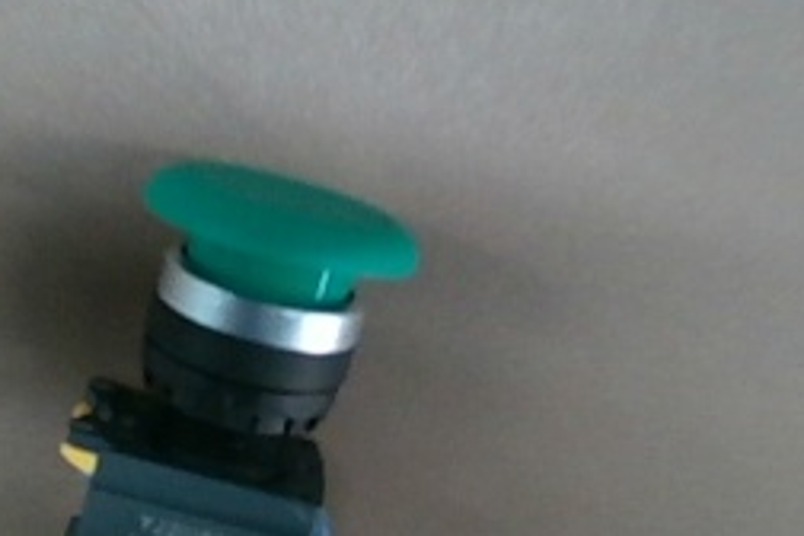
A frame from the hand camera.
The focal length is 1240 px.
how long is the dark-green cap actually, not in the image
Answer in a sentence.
At its longest, the dark-green cap measures roughly 3.6 cm.
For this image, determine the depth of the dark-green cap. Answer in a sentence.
The camera sees the dark-green cap at a depth of 16.1 cm.
